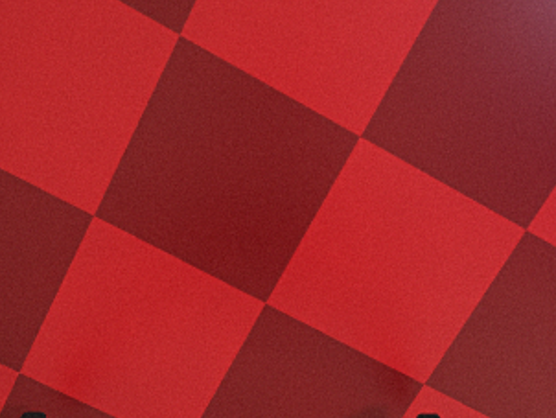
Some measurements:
[request] what is distance of the surface at (8, 170) to the camera
(in cm) Roughly is fine.
[reply] 11
[request] Please tell me the depth of the surface at (177, 111) as seen from the camera. (in cm) Roughly is fine.
[reply] 10
[request] For this image, determine the depth of the surface at (532, 118). (in cm) Roughly is fine.
[reply] 10
[request] how far away is the surface at (306, 109) from the camera in this shot
(in cm) Roughly is fine.
[reply] 10
[request] What's the depth to the surface at (57, 253), in cm? Roughly is fine.
[reply] 11
